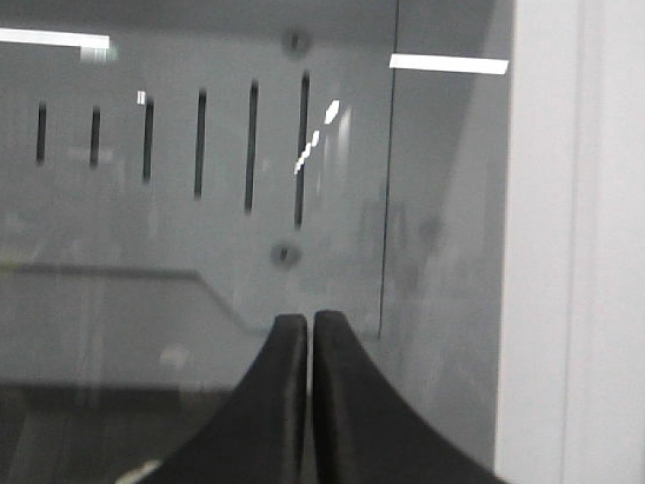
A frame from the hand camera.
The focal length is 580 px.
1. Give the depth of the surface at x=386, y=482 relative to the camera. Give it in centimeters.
Its depth is about 6.4 cm.
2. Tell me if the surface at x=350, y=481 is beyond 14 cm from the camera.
No.
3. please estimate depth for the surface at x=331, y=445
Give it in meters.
Approximately 0.083 m.
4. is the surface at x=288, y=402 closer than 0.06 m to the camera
No.
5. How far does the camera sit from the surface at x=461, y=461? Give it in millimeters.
70 mm.
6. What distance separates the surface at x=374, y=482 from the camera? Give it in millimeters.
Maybe 64 mm.
